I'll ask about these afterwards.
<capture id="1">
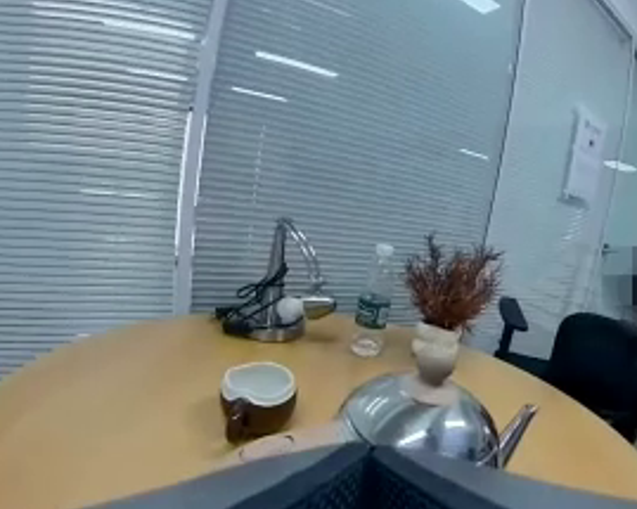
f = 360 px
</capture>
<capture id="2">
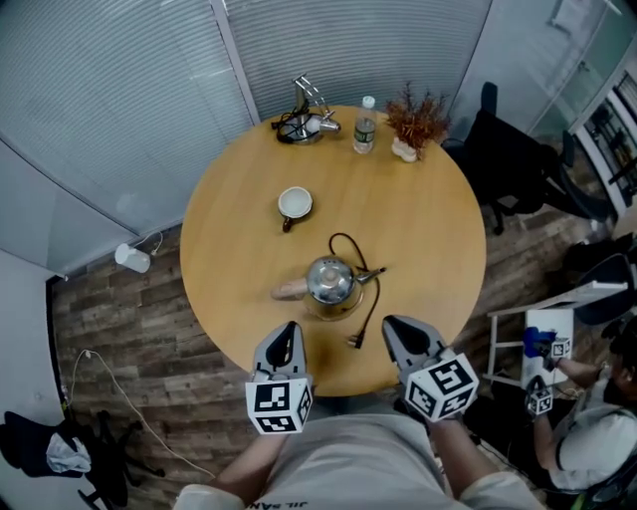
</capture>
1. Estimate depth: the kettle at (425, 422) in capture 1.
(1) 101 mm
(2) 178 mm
2
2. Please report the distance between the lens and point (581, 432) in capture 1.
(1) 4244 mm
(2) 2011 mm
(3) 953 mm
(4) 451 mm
4
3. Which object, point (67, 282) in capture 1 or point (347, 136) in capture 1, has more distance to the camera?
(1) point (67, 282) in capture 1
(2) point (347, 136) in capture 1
2
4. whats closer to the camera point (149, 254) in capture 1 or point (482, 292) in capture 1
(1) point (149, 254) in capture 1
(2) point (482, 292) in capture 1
2
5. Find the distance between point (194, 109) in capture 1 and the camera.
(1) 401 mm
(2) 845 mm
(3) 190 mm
2
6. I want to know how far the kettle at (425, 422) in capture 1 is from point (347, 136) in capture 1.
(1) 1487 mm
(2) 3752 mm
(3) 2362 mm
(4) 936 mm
4
